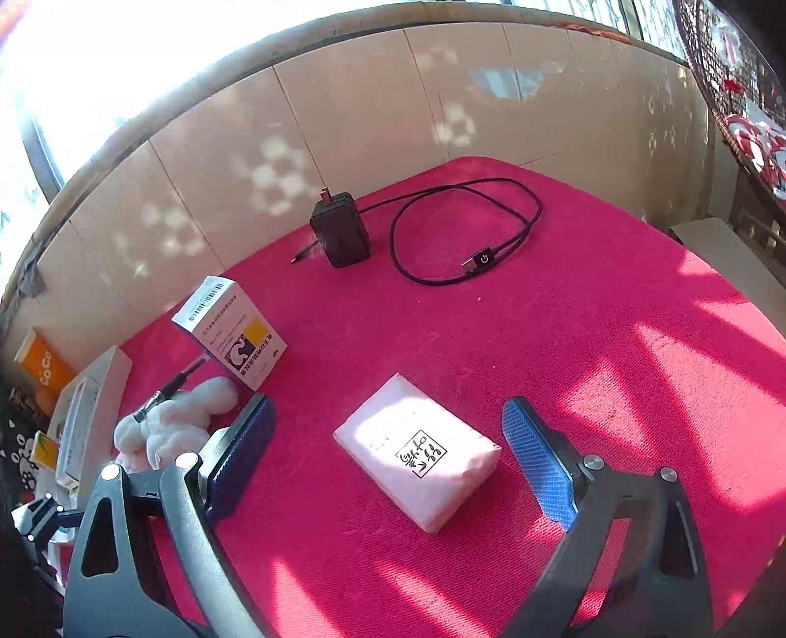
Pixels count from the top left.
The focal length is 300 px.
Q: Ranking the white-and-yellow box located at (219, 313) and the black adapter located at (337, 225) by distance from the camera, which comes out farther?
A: black adapter
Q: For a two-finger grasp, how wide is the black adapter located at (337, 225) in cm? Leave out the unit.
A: 4.7
